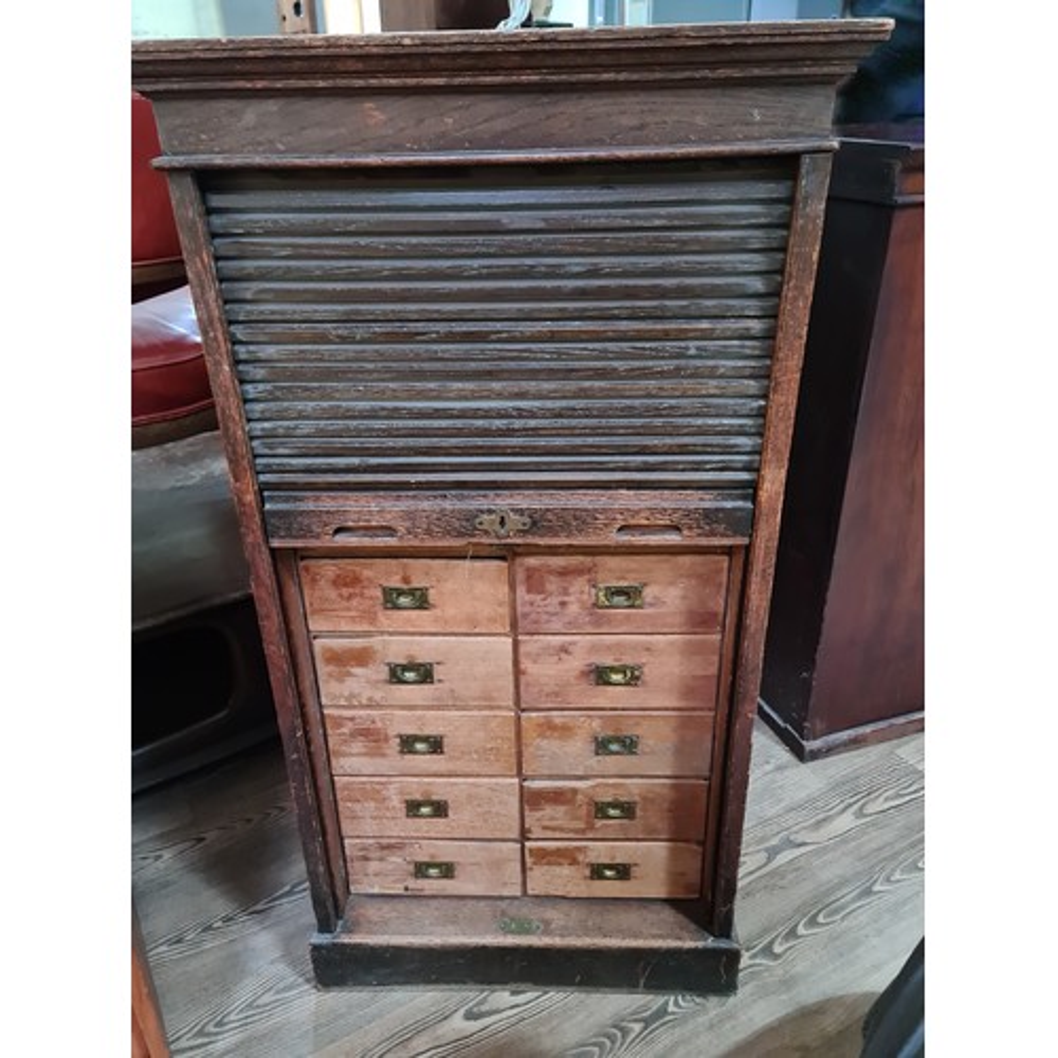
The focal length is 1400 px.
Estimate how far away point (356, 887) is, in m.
1.989
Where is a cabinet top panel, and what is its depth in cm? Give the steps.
Pixel: (513, 58)
Edge pixels: (138, 70), (887, 32)
Size in the image = sqrt((887 - 138)**2 + (70 - 32)**2) = 750 px
True size ~ 75.7 cm
Depth = focal length * true size / size in the image = 1400 * 75.7 / 750 = 141.3 cm
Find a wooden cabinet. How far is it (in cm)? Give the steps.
Pixel: (506, 462)
Edge pixels: (498, 39), (532, 978)
Size in the image = sqrt((532 - 498)**2 + (978 - 39)**2) = 940 px
True size ~ 108.8 cm
Depth = focal length * true size / size in the image = 1400 * 108.8 / 940 = 162.0 cm
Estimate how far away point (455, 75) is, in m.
1.427
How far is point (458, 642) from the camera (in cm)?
176.7
